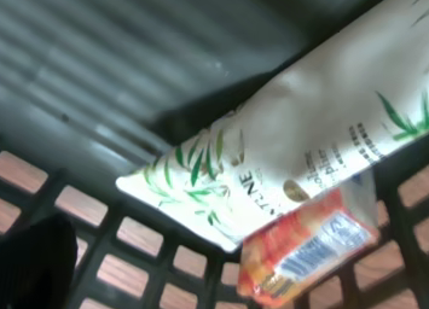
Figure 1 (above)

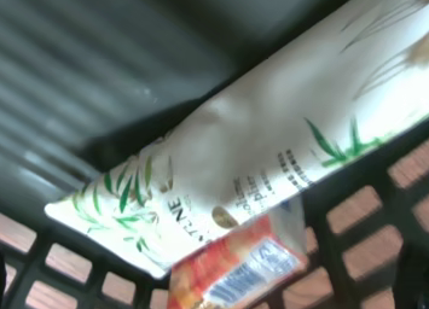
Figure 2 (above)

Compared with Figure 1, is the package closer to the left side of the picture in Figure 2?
Yes.
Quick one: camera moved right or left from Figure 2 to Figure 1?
Left.
